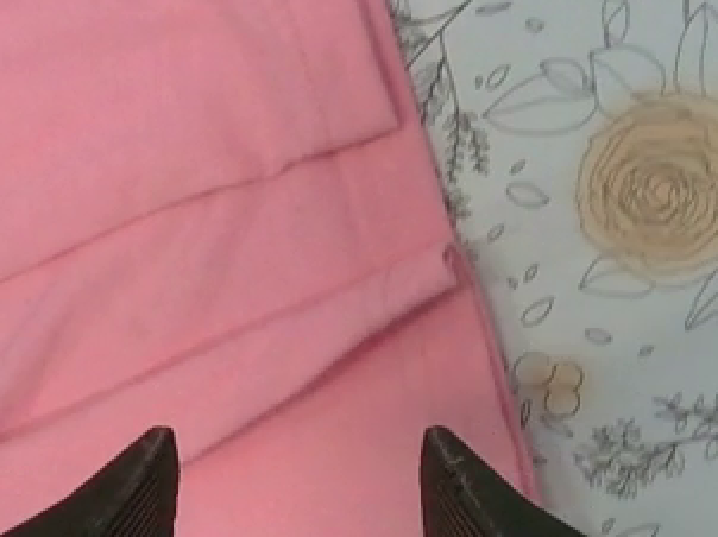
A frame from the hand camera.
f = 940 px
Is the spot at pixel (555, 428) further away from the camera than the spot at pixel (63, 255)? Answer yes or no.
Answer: No
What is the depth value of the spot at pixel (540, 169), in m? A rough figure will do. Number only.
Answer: 0.22
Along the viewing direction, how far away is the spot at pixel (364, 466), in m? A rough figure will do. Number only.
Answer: 0.24
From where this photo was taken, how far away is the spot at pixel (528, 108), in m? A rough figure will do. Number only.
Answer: 0.22
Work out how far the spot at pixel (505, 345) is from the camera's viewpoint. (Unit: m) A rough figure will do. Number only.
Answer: 0.23
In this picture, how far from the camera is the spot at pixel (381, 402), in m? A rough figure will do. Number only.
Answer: 0.24
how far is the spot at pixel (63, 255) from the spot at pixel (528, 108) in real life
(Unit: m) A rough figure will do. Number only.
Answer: 0.14
